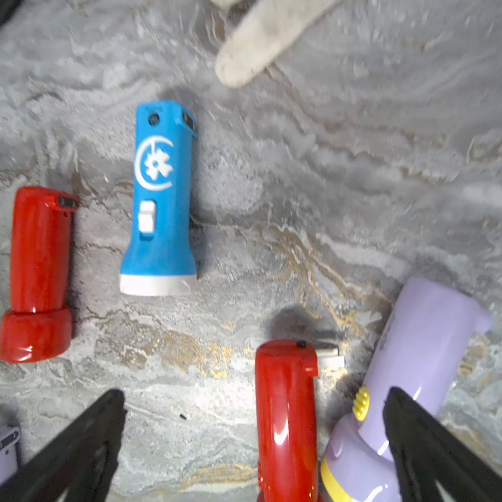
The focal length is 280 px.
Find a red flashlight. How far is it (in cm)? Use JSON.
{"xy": [286, 412], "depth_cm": 16.3}
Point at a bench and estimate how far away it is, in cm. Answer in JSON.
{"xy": [475, 196], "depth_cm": 16.4}
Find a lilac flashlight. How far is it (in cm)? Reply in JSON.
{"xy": [422, 347], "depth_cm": 14.4}
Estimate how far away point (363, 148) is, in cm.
17.8
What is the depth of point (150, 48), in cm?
21.3
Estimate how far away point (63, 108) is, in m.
0.235
